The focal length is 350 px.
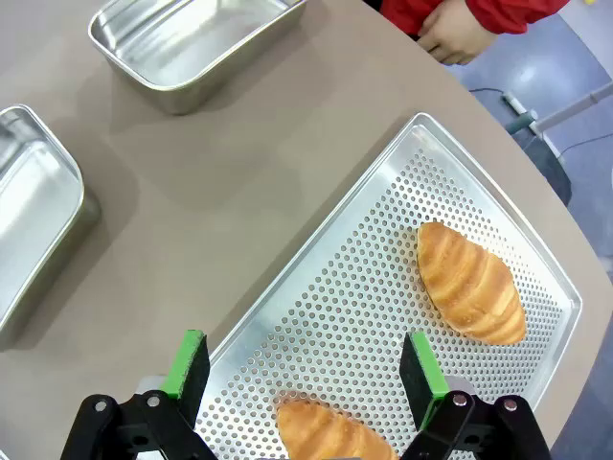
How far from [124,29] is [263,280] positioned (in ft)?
0.850

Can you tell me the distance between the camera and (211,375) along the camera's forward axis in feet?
0.786

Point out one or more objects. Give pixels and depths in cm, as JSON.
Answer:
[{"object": "steel container", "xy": [192, 43], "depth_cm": 27.4}, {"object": "perforated tray", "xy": [374, 259], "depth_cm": 28.0}]

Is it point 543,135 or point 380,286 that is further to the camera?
point 543,135

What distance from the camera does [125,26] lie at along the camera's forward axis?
243 millimetres

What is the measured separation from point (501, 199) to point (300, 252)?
21.4cm

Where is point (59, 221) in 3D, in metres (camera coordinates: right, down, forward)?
(-0.198, -0.012, 0.228)

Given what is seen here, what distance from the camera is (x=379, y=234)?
0.934ft

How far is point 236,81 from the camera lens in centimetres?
27.9

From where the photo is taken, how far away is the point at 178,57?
0.269 metres

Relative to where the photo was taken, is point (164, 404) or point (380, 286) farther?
point (380, 286)

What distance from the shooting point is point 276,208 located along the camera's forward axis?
27.1 centimetres

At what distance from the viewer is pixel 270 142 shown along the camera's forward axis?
0.278 m

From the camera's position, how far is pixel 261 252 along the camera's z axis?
263 mm

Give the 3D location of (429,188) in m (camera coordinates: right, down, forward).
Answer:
(0.111, -0.044, 0.302)

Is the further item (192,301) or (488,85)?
(488,85)

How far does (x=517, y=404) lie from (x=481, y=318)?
18.6 centimetres

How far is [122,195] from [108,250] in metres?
0.044
